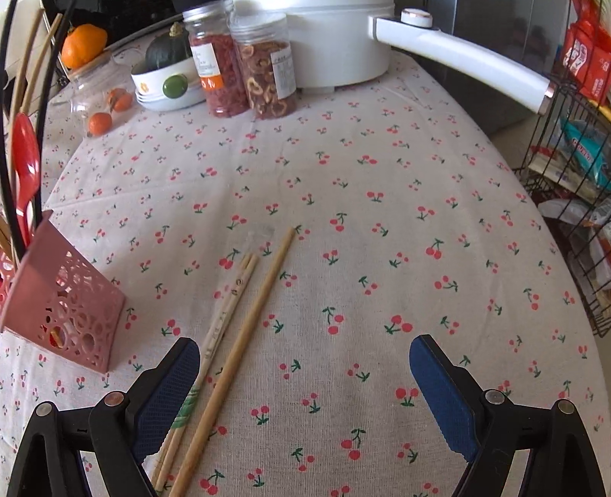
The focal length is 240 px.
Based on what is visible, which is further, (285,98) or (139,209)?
(285,98)

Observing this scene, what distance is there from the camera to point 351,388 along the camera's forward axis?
0.15m

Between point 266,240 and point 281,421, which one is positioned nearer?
point 281,421

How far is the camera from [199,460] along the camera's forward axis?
0.416 feet

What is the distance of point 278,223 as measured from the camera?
0.711ft

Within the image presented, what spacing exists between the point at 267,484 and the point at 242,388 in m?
0.06

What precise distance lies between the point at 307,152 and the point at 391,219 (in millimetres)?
108

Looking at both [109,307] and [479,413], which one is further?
[109,307]

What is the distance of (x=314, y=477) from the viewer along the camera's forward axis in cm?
12.0

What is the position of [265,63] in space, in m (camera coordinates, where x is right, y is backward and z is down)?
(-0.042, -0.239, -0.199)

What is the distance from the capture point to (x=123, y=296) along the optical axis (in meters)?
0.19

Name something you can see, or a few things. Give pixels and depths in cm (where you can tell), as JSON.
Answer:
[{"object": "basket", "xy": [65, 306]}, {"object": "long handle", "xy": [458, 57], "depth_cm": 19.7}]

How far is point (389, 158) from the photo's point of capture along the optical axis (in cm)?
24.7

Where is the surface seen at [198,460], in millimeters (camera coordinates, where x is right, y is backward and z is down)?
(-64, -127, 121)

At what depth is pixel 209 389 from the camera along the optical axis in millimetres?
152

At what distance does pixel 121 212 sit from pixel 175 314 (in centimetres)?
14.2

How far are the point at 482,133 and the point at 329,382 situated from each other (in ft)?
1.05

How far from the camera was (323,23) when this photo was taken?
0.747 feet
